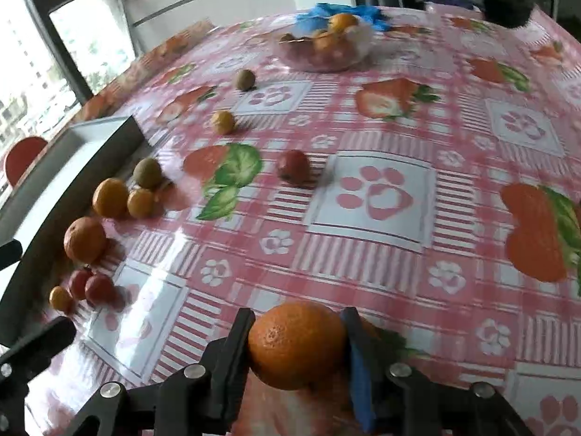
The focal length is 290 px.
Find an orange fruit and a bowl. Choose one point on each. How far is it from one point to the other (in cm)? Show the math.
Orange fruit: at (296, 344), depth: about 8.7 cm
Bowl: at (304, 45), depth: about 25.4 cm
Offset across the image: about 24.3 cm
Depth offset = 25.4 - 8.7 = 16.7 cm
Total distance = sqrt(offset across the image^2 + depth offset^2) = sqrt(24.3^2 + 16.7^2) = 29.5 cm
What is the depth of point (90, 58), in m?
1.261
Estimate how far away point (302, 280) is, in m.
0.153
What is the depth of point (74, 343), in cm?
16.0
